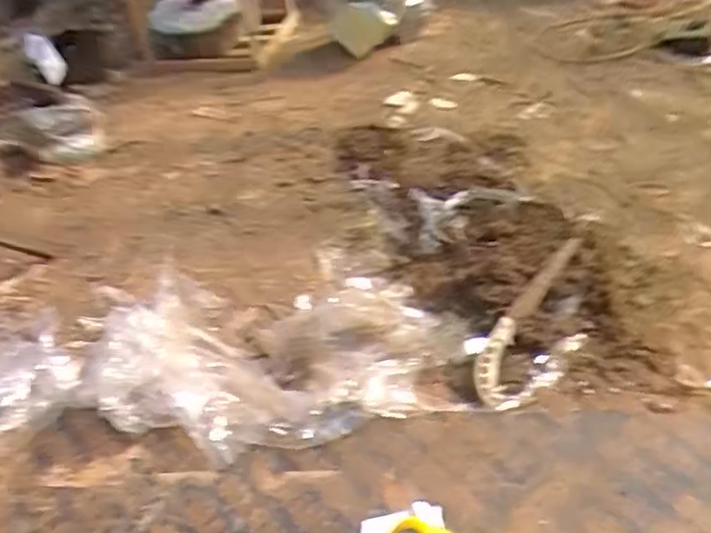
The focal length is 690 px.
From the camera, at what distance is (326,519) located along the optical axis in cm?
93.4

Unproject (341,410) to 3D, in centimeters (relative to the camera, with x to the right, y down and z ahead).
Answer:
(-2.1, 22.2, 106.5)

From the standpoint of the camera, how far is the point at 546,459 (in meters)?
0.980

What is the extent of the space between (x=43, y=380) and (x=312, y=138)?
1.091 m

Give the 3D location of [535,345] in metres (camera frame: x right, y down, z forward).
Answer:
(0.318, 0.140, 1.200)

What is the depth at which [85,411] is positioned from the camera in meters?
1.155

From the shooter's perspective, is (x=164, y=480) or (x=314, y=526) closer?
(x=314, y=526)

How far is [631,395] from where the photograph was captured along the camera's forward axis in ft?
3.586

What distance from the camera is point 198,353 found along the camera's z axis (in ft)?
3.801

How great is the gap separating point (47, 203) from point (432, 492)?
1.432 metres

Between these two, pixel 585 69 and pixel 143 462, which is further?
pixel 585 69

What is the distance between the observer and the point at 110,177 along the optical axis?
2.083m

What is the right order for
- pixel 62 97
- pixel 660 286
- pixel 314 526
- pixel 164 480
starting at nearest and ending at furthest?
pixel 314 526
pixel 164 480
pixel 660 286
pixel 62 97

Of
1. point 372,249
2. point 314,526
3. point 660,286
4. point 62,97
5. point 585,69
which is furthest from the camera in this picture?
point 585,69

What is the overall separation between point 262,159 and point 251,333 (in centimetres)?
87.1

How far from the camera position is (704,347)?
3.929 ft

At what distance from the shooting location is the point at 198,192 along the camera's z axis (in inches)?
71.49

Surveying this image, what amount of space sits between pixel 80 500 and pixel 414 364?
0.545 meters

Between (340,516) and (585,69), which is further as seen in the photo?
(585,69)

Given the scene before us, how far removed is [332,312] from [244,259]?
426mm

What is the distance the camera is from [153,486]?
102.5 cm

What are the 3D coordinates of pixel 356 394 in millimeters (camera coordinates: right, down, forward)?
(2, 198, 1072)

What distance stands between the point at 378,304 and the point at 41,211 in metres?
1.141
